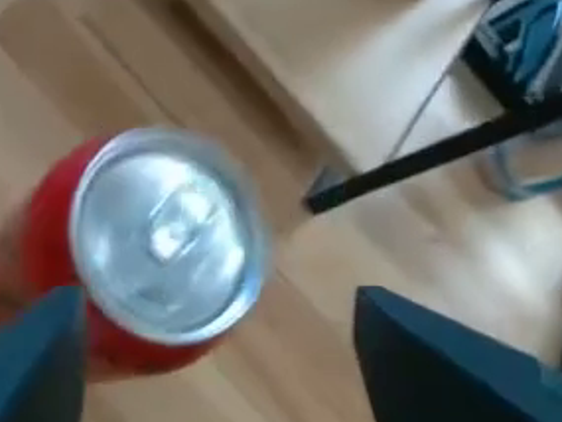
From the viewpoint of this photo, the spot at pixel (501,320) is 42.6 cm away.
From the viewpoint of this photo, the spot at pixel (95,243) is 14.5 cm away.
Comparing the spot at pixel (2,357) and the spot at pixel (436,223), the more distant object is the spot at pixel (436,223).
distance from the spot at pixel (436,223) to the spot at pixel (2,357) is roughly 36.7 cm
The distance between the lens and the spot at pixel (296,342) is 32.3 cm.
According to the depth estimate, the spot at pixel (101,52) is 30.2 cm from the camera.
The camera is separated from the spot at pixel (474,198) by 44.7 cm.
